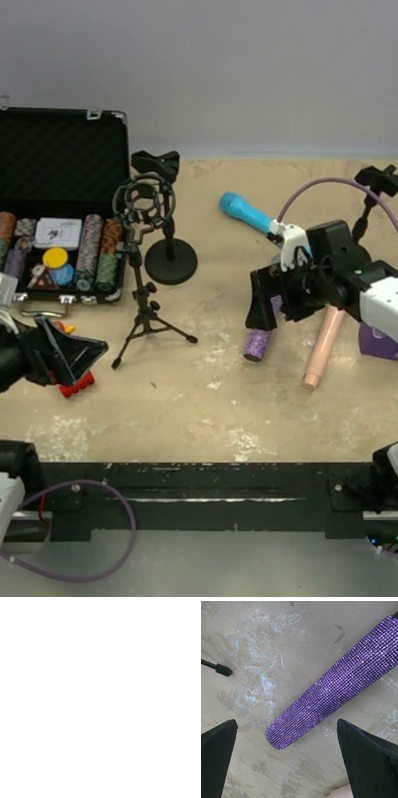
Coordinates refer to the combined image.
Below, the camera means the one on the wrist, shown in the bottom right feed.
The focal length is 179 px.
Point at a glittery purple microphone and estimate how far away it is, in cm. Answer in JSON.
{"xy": [352, 679], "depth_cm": 16.8}
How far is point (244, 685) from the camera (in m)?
0.256
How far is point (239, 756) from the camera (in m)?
0.289
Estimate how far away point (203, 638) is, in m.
0.263
